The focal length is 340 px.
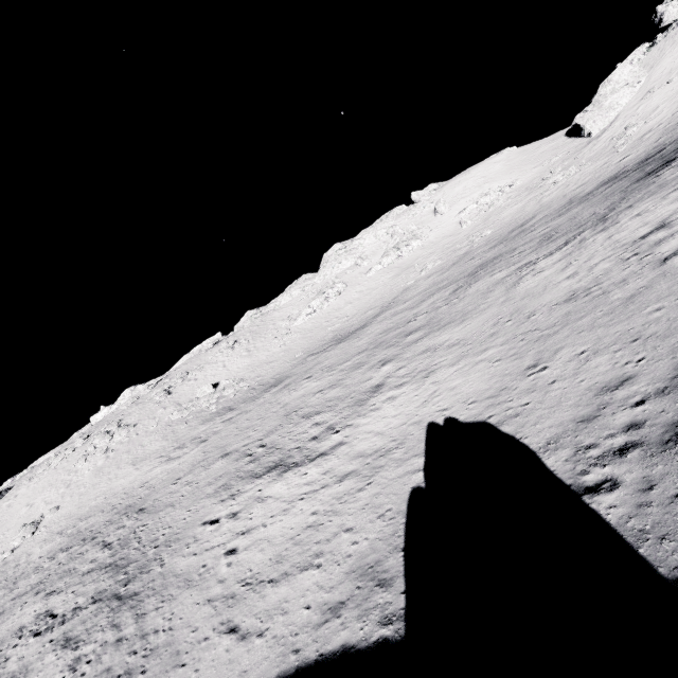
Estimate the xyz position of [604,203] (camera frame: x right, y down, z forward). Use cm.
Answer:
(1886, -960, 2409)

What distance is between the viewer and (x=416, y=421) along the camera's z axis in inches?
631

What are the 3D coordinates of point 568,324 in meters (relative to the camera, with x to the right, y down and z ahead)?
(9.86, -0.62, 14.58)

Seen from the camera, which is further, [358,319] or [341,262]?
[341,262]

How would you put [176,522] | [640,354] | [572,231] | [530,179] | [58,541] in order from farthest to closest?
[530,179] → [58,541] → [572,231] → [176,522] → [640,354]

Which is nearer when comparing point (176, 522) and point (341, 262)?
point (176, 522)

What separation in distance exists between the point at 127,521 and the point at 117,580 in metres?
7.19

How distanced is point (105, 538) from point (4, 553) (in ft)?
61.8

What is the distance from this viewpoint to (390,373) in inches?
876

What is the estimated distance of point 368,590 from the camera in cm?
940

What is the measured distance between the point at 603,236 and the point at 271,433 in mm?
23880

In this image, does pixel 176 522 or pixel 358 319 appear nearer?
pixel 176 522

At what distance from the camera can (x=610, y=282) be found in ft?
49.0

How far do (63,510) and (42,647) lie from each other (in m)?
25.6

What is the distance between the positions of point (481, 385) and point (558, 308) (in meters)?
5.45

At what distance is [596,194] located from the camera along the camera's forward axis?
29.4m

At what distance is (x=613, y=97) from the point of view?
51312mm

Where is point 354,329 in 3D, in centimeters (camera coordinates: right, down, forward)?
(191, -112, 4225)

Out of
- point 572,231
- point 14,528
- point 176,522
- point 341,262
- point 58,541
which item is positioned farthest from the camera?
point 341,262

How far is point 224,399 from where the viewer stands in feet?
139

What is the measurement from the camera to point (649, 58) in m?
50.4

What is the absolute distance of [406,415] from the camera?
17031 mm

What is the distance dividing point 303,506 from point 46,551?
90.5ft
